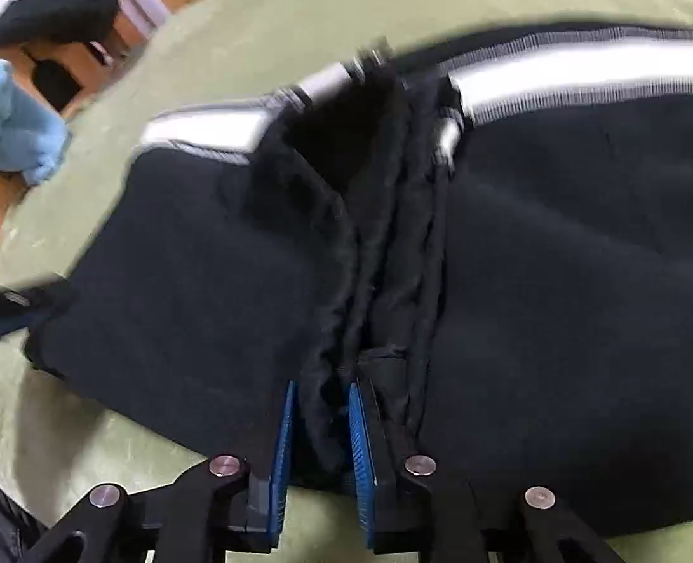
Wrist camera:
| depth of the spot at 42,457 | 210 millimeters |
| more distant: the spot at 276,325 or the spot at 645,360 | The spot at 276,325 |
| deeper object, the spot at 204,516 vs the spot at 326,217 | The spot at 326,217 |
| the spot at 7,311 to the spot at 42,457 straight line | 147 millimeters |
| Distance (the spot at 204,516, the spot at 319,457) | 76 millimeters |
